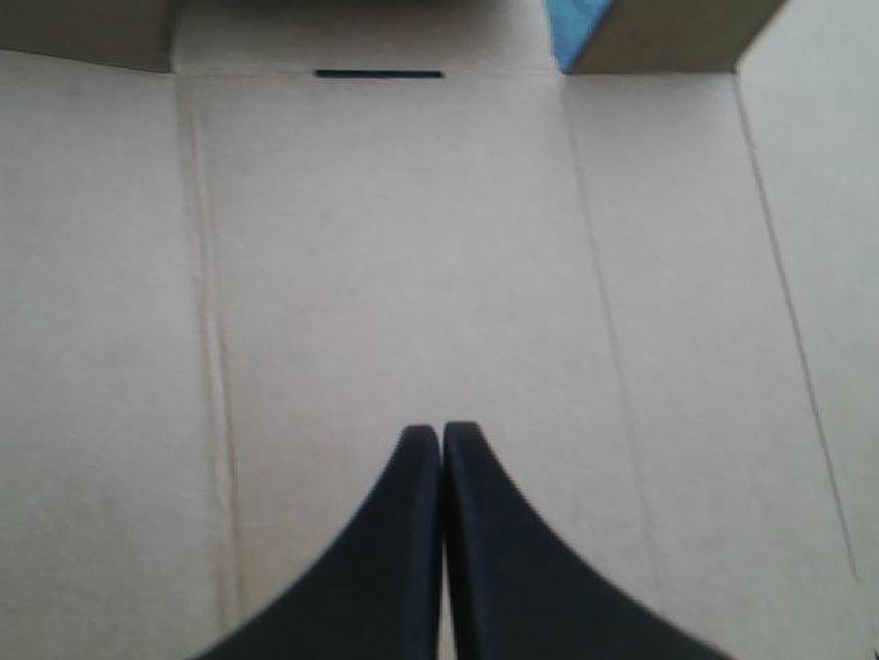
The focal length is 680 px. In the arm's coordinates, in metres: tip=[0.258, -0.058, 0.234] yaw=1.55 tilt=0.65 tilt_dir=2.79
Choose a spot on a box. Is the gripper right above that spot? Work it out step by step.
Box: at (414, 248)
Where the gripper would land: (344, 472)
Gap right in the picture ≈ 0.030 m
Gap up in the picture ≈ 0.095 m
Picture right, in the arm's axes = (cos(yaw), sin(yaw)) = (cos(1.55), sin(1.55)) = (0.021, 1.000)
Picture up, in the arm's axes = (-sin(yaw), cos(yaw)) = (-1.000, 0.021)
Move = gap right × picture right + gap up × picture up = 0.030 × (0.021, 1.000) + 0.095 × (-1.000, 0.021) = (-0.094, 0.032) m
New position = tip + move = (0.258, -0.058) + (-0.094, 0.032) = (0.164, -0.026) m
Length of the move = √((-0.094)² + 0.032²) = 0.099 m
Lined up (within 0.02 m)? 0.099 ≥ 0.02, so no
